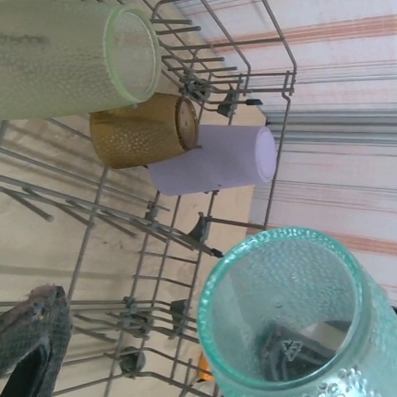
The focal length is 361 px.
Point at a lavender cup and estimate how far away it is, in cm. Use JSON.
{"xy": [217, 161], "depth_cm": 37.7}
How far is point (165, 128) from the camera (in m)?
0.309
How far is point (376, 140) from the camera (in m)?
0.777
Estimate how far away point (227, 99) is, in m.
0.508
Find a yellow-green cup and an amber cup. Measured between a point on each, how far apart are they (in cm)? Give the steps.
Yellow-green cup: at (51, 54), depth ≈ 20.4 cm
Amber cup: at (139, 130), depth ≈ 31.0 cm
Gap in the image plane ≈ 3.7 cm
Depth gap = 31.0 − 20.4 = 10.6 cm
Straight-line distance = √(gap in the image plane² + depth gap²) = √(3.7² + 10.6²) = 11.2 cm
